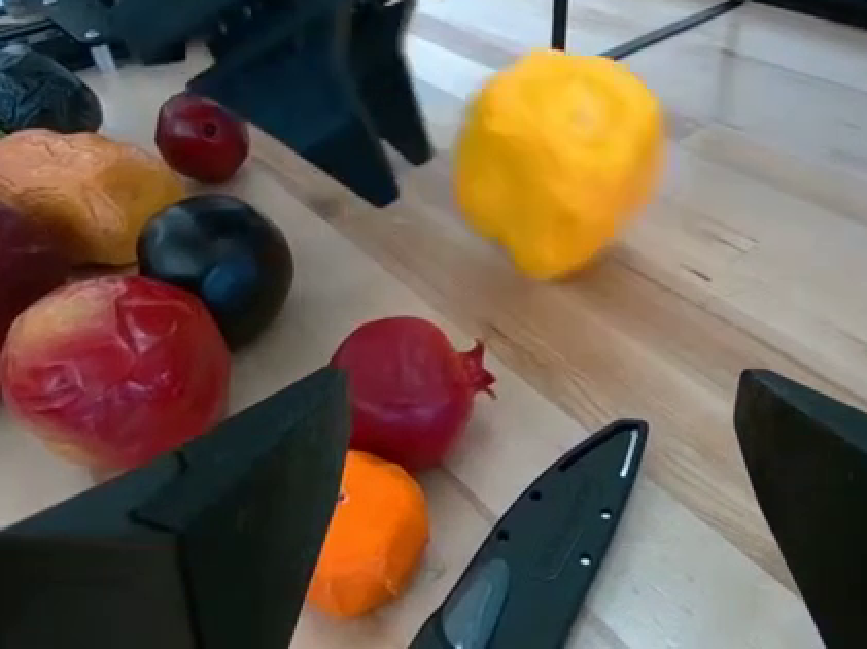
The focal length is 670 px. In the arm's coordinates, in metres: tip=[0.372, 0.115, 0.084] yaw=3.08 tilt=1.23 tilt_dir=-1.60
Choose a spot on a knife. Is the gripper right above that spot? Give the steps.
Knife: at (511, 606)
Where the gripper would land: (553, 621)
Gap right in the picture ≈ -0.009 m
Gap up in the picture ≈ 0.003 m
Picture right, in the arm's axes = (cos(yaw), sin(yaw)) = (cos(3.08), sin(3.08)) = (-0.998, 0.062)
Picture up, in the arm's axes = (-sin(yaw), cos(yaw)) = (-0.062, -0.998)
Move = gap right × picture right + gap up × picture up = -0.009 × (-0.998, 0.062) + 0.003 × (-0.062, -0.998) = (0.009, -0.004) m
Target = tip + move = (0.372, 0.115) + (0.009, -0.004) = (0.381, 0.111) m
Distance to move = √(0.009² + (-0.004)²) = 0.010 m
Lined up (within 0.02 m)? 0.010 < 0.02, so yes
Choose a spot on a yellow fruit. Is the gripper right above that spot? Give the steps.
Yellow fruit: at (561, 137)
Where the gripper would land: (553, 621)
Gap right in the picture ≈ 0.014 m
Gap up in the picture ≈ 0.137 m
Picture right, in the arm's axes = (cos(yaw), sin(yaw)) = (cos(3.08), sin(3.08)) = (-0.998, 0.062)
Picture up, in the arm's axes = (-sin(yaw), cos(yaw)) = (-0.062, -0.998)
Move = gap right × picture right + gap up × picture up = 0.014 × (-0.998, 0.062) + 0.137 × (-0.062, -0.998) = (-0.022, -0.136) m
Target = tip + move = (0.372, 0.115) + (-0.022, -0.136) = (0.350, -0.021) m
Distance to move = √((-0.022)² + (-0.136)²) = 0.138 m
Lined up (within 0.02 m)? 0.138 ≥ 0.02, so no
